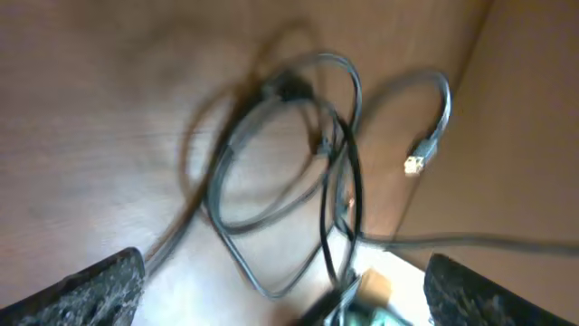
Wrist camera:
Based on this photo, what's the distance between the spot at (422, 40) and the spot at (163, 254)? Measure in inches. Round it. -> 17 in
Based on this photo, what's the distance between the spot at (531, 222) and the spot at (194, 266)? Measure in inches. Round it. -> 33 in
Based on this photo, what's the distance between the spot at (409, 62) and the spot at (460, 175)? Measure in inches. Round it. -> 21 in
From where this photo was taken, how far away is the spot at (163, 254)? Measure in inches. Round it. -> 8 in
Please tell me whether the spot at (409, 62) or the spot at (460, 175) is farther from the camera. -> The spot at (460, 175)
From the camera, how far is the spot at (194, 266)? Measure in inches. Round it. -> 9 in
